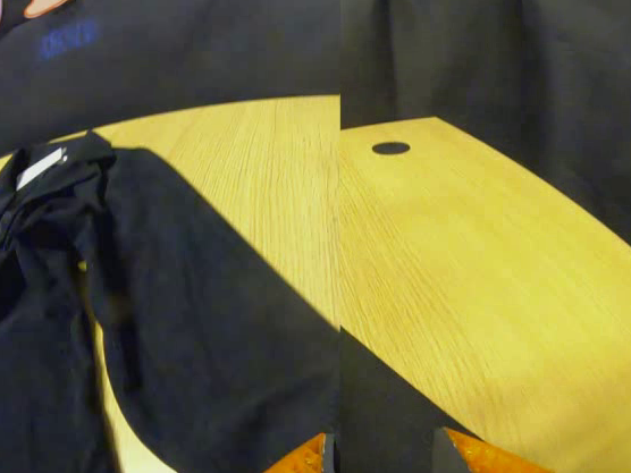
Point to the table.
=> <521, 290>
